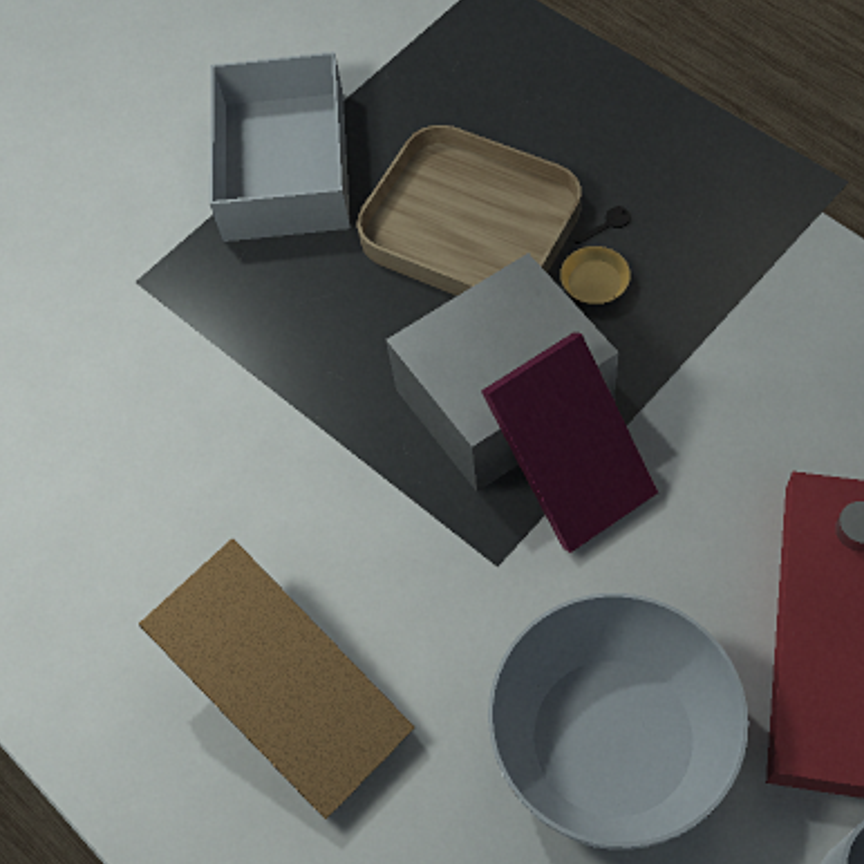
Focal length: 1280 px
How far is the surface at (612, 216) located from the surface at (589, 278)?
0.063 m
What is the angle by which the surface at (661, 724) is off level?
0°
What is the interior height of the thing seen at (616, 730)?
0.053 m
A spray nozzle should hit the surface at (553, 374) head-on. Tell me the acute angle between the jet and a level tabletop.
46°
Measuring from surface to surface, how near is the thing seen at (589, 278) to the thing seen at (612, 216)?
0.016 m
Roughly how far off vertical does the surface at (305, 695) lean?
69°
